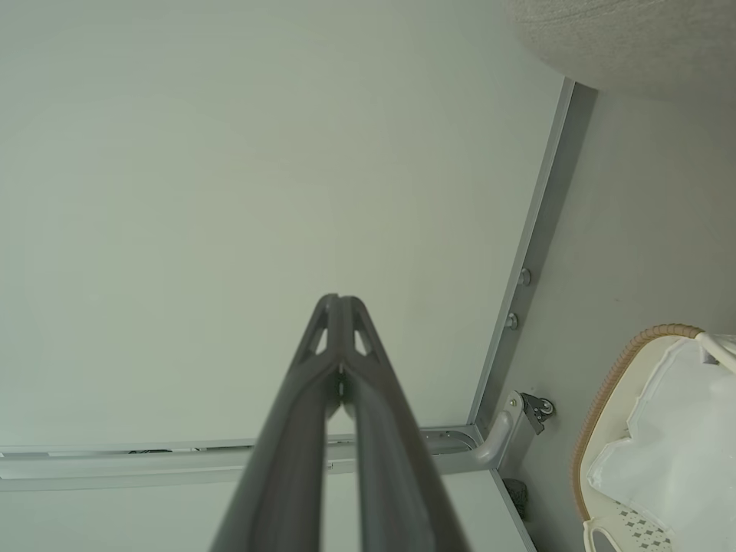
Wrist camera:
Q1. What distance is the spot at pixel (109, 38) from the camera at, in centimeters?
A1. 45.7 cm.

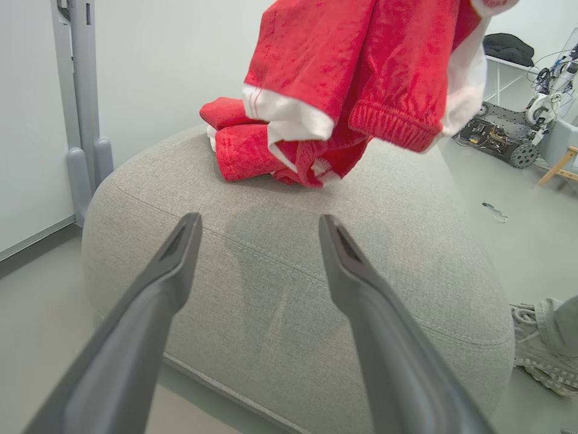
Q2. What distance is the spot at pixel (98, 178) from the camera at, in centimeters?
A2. 60.5 cm.

